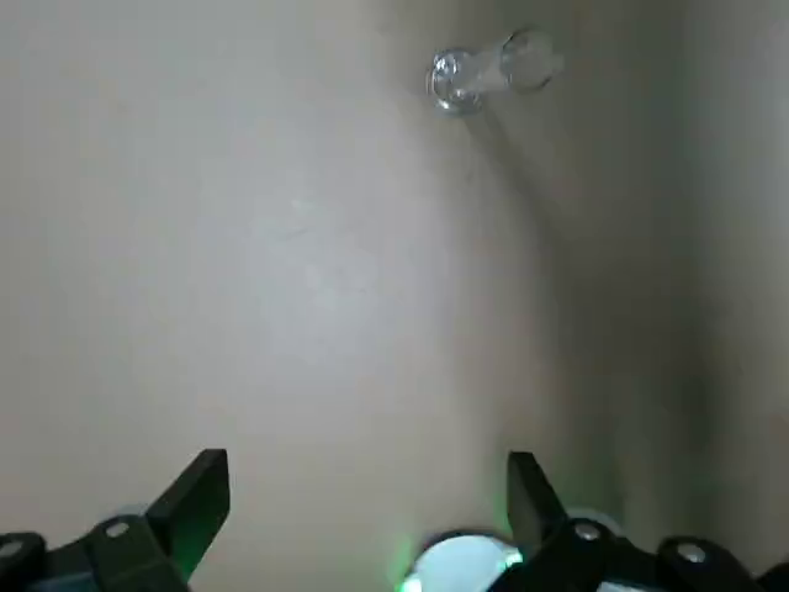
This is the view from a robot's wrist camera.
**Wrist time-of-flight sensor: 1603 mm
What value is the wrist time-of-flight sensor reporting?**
The wrist time-of-flight sensor is reporting 1603 mm.

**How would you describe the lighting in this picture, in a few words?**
Dim and uneven, with soft shadows on the right

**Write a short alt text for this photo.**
Open black gripper above a pale surface with a small clear glass-like object

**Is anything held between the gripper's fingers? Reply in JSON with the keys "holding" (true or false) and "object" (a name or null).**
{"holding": false, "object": null}

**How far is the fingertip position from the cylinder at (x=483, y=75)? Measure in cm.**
roughly 42.0cm

